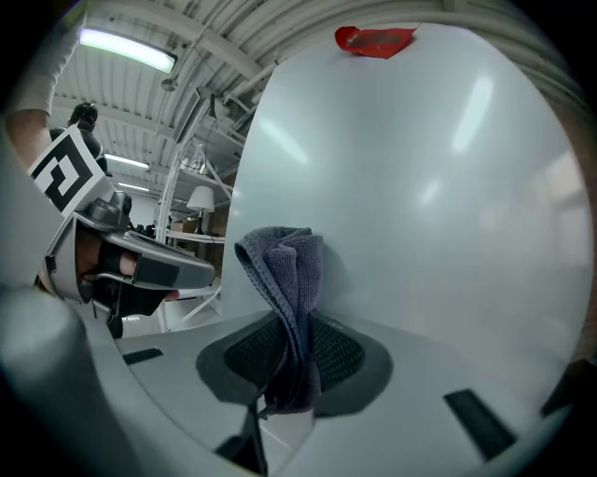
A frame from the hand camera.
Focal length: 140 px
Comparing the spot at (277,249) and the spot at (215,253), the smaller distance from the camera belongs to the spot at (277,249).
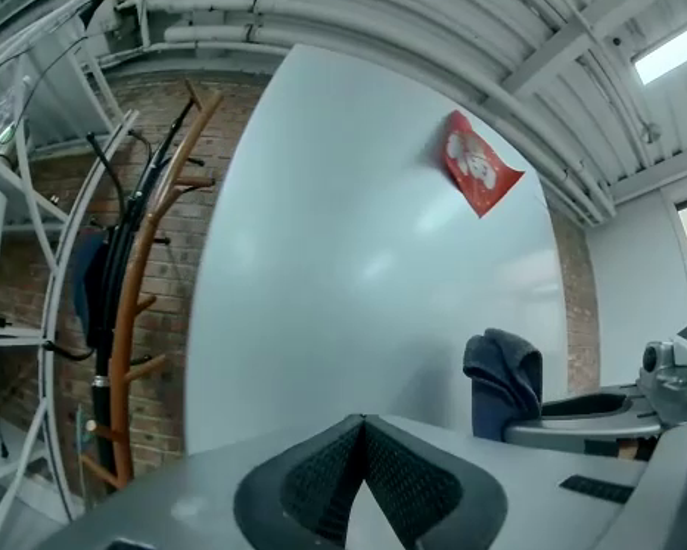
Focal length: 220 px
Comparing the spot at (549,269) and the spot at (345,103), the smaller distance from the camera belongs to the spot at (345,103).
